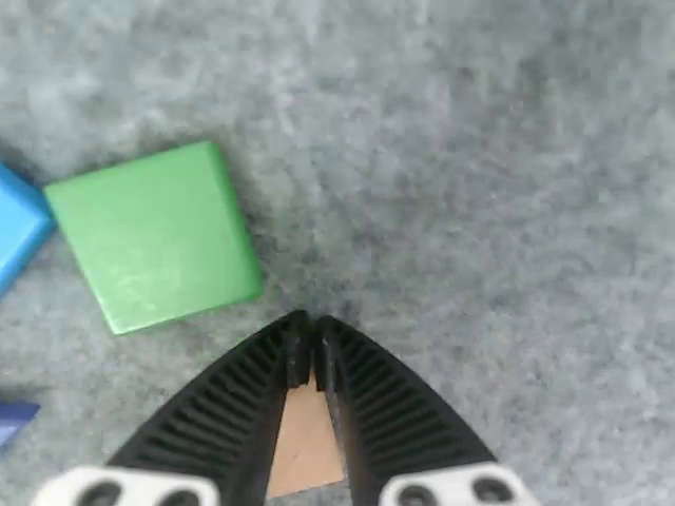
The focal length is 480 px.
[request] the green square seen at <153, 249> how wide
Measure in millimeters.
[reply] It's about 37 millimeters across.
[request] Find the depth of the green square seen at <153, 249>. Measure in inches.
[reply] Around 4.1 inches.
